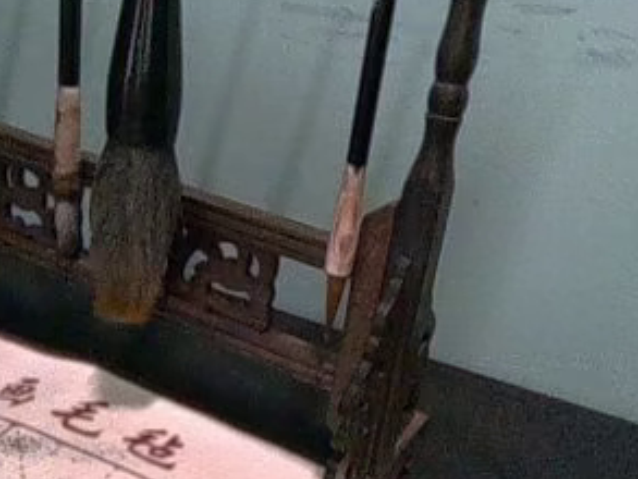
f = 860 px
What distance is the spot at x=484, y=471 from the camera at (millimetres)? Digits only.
354
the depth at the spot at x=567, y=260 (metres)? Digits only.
0.401
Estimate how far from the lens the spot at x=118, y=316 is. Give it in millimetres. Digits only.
322
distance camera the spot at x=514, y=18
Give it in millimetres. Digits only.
382
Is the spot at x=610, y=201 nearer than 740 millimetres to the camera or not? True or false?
true
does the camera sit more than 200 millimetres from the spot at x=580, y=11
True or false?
true
